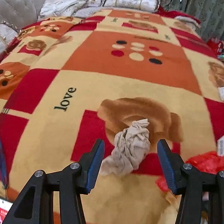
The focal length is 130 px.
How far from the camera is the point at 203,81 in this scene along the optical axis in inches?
10.51

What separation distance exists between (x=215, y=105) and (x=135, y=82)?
0.198m

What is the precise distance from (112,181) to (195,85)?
0.277 m

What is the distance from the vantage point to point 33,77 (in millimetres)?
260

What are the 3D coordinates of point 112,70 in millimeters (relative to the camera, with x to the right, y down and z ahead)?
(1, -90, 267)

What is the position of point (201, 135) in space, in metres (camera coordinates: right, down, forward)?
(0.155, 0.042, 0.181)

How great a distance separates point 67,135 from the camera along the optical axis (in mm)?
184

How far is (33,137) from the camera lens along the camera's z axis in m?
0.178

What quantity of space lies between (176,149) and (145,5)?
1500mm

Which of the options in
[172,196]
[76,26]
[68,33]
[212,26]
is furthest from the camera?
[212,26]

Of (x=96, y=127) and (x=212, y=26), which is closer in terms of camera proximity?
(x=96, y=127)

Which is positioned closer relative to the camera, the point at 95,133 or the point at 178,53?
the point at 95,133

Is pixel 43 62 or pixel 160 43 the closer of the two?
pixel 43 62

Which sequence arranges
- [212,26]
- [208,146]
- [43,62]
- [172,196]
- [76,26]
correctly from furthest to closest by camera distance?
[212,26] → [76,26] → [43,62] → [208,146] → [172,196]

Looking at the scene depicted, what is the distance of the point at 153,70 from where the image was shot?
0.272 metres

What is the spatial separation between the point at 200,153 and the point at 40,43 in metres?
0.837

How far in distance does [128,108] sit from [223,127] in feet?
0.687

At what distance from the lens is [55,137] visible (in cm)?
18.1

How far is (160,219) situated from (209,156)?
105mm

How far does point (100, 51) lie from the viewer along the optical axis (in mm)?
313

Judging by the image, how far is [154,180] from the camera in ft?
0.478

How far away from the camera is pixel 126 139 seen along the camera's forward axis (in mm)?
151

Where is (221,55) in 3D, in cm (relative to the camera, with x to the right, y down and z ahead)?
(173.5, -94.2, 133.9)
